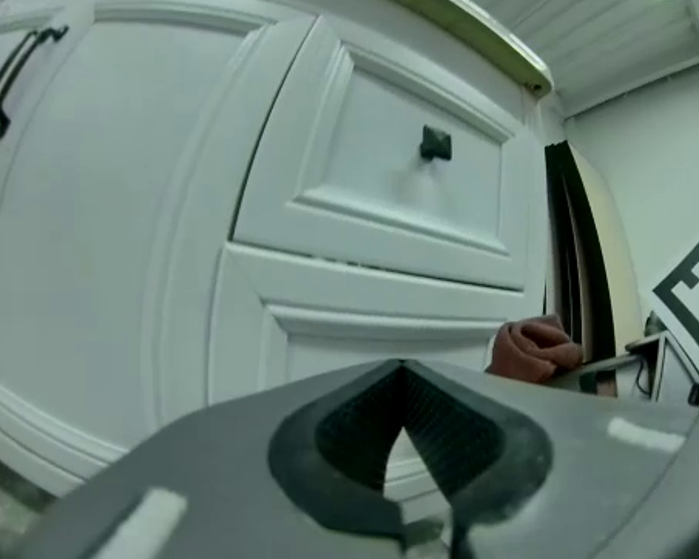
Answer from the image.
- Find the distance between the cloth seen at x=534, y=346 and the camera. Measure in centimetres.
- 12.5 cm
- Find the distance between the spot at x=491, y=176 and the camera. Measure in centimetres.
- 21.0 cm
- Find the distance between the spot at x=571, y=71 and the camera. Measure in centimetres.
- 108.8 cm
